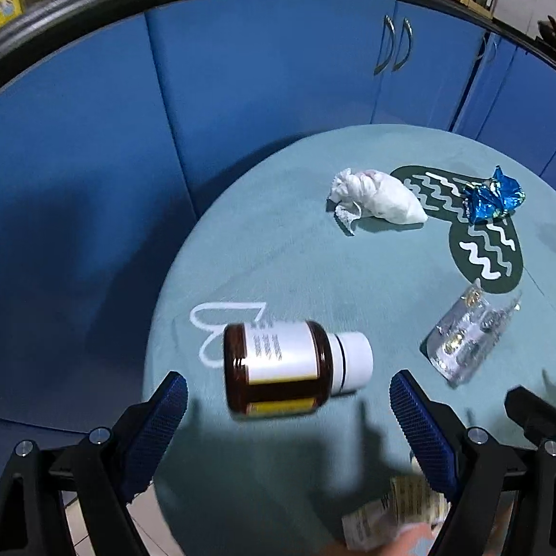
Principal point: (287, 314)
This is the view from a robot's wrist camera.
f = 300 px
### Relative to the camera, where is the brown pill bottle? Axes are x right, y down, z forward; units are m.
(0.001, 0.027, 0.117)

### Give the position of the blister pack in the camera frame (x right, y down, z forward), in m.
(0.114, 0.020, 0.157)

